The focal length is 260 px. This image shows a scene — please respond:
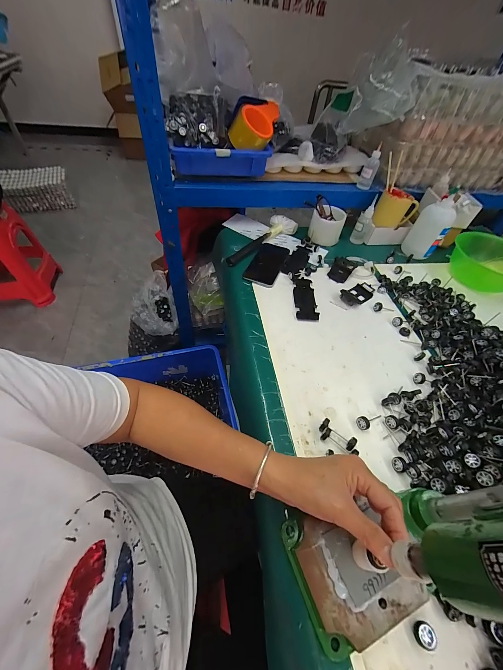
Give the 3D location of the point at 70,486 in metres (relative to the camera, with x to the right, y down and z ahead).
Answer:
(-0.146, 0.123, 0.207)

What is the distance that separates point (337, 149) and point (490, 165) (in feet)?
1.55

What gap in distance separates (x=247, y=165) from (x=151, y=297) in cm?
82.8

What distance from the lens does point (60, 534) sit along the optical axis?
0.18 meters

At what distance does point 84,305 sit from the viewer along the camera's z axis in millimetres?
1576

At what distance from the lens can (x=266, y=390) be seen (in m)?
0.43

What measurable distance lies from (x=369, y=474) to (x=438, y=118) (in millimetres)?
843

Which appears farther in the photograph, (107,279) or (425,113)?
(107,279)

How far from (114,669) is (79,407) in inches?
8.27

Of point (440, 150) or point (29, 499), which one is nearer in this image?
point (29, 499)

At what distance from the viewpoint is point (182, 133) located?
60.4 cm

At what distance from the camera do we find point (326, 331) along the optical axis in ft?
1.72

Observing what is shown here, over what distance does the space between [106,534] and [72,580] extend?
0.04m

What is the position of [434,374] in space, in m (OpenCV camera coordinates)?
(0.336, 0.072, 0.472)

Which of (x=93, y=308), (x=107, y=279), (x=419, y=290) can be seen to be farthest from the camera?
(x=107, y=279)

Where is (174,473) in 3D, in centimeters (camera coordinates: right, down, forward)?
(-16.0, 28.7, 53.1)

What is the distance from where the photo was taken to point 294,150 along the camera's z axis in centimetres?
74.8

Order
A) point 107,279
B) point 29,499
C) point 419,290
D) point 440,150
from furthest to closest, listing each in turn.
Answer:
point 107,279 > point 440,150 > point 419,290 > point 29,499

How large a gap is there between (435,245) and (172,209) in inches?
27.70

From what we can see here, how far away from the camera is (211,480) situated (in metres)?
0.54

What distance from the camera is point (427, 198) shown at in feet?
2.48

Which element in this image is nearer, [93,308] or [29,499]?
[29,499]

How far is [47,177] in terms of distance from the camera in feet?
6.89
